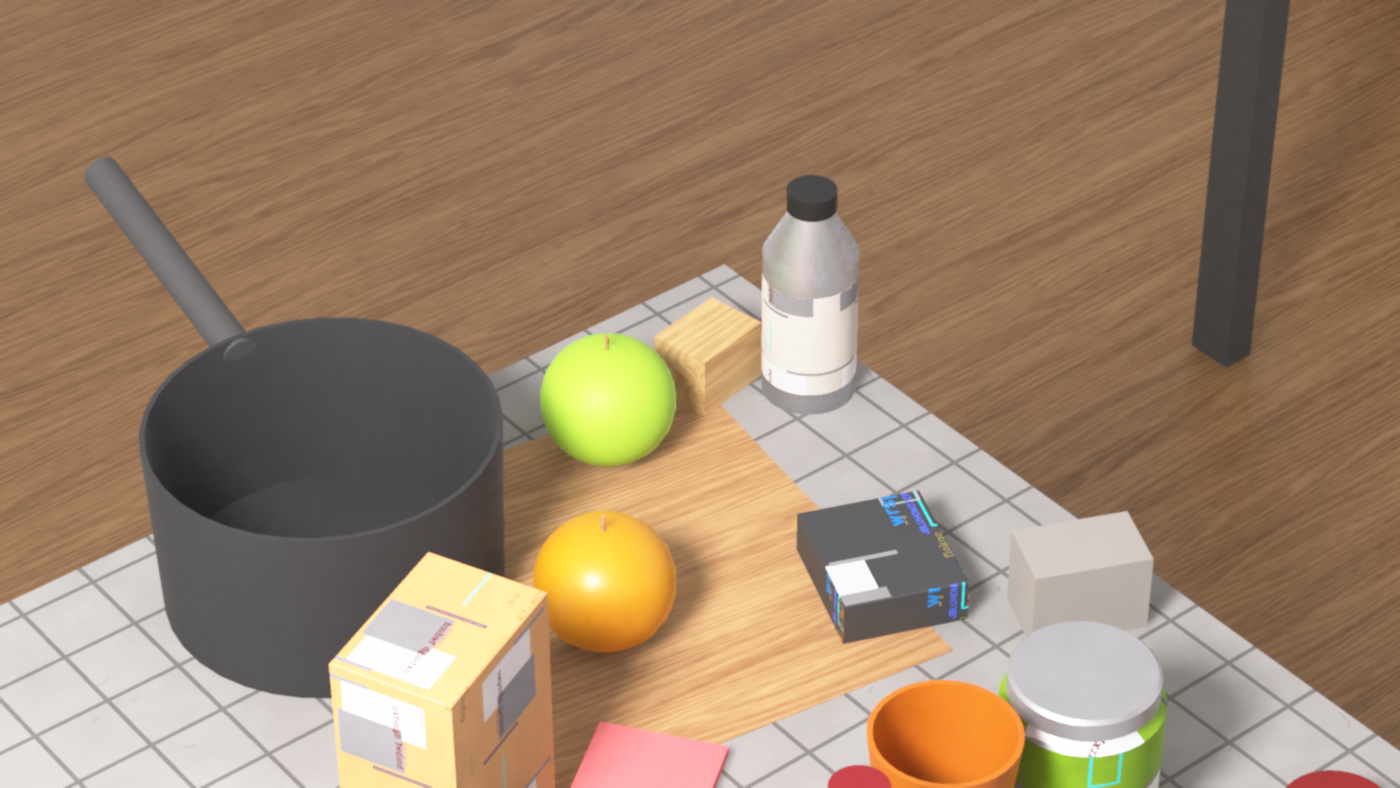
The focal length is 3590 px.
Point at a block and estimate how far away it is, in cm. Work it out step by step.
Position in the image: (1080, 573)
Edge pixels: (1009, 576), (1152, 569)
Span in pixels = sqrt((1152 - 1009)^2 + (576 - 569)^2) = 143 px
Real span: about 8.0 cm
Distance = focal length * real span / span in pixels = 3590 * 8.0 / 143 = 200.8 cm
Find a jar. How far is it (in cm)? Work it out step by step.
Position in the image: (1087, 707)
Edge pixels: (1009, 704), (1166, 704)
Span in pixels = 1166 - 1009 = 157 px
Real span: about 8.0 cm
Distance = focal length * real span / span in pixels = 3590 * 8.0 / 157 = 182.9 cm
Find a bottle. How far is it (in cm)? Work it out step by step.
Position in the image: (810, 303)
Edge pixels: (762, 294), (857, 295)
Span in pixels = sqrt((857 - 762)^2 + (295 - 294)^2) = 95 px
Real span: about 5.6 cm
Distance = focal length * real span / span in pixels = 3590 * 5.6 / 95 = 211.6 cm
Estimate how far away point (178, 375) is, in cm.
201.4
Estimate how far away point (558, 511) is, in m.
2.10
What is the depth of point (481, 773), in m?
1.79
